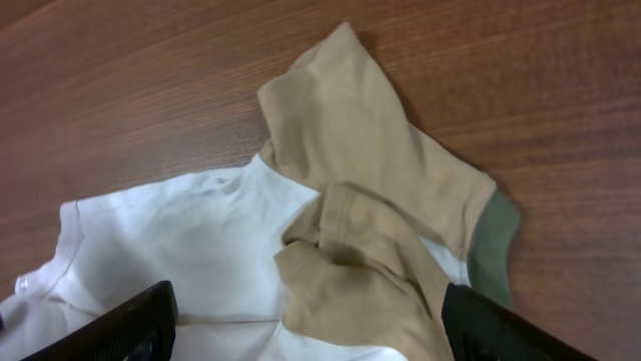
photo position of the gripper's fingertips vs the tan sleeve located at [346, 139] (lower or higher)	lower
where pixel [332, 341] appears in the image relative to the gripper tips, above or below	below
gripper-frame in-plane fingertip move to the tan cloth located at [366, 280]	right: 2.5cm, down: 4.5cm
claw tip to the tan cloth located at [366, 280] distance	7.7cm
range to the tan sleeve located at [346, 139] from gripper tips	11.2cm
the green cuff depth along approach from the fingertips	5.7cm
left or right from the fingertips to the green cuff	right
